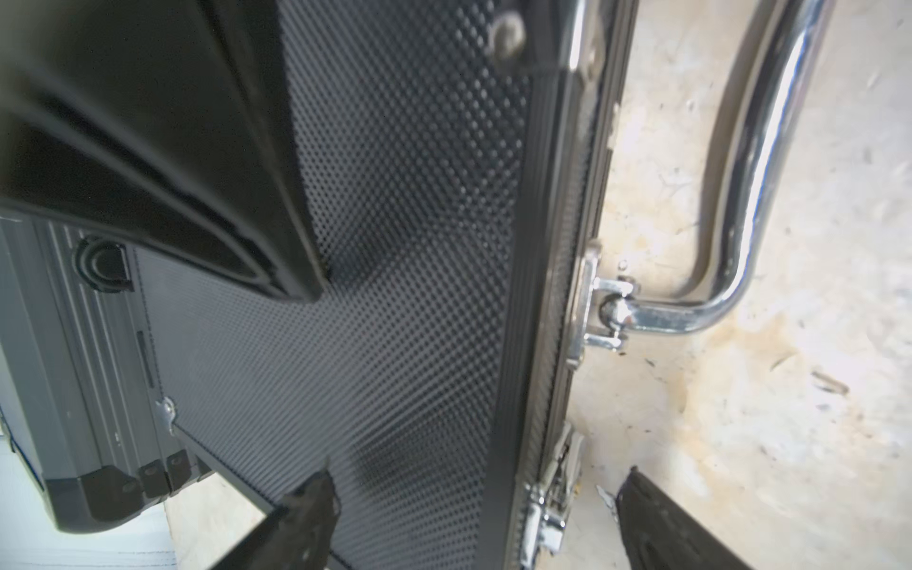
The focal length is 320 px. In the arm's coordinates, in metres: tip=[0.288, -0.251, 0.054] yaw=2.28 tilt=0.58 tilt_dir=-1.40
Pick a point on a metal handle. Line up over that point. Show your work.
Metal handle: at (786, 54)
Going straight down, the gripper lands at: (515, 410)
Gap right in the picture ≈ 0.067 m
Gap up in the picture ≈ 0.107 m
Picture right, in the arm's axes = (cos(yaw), sin(yaw)) = (cos(2.28), sin(2.28)) = (-0.651, 0.759)
Picture up, in the arm's axes = (-sin(yaw), cos(yaw)) = (-0.759, -0.651)
Move = gap right × picture right + gap up × picture up = 0.067 × (-0.651, 0.759) + 0.107 × (-0.759, -0.651) = (-0.125, -0.019) m
Target = tip + move = (0.288, -0.251) + (-0.125, -0.019) = (0.163, -0.270) m
Distance to move = √((-0.125)² + (-0.019)²) = 0.126 m
Already lined up (within 0.02 m)? 0.126 ≥ 0.02, so no
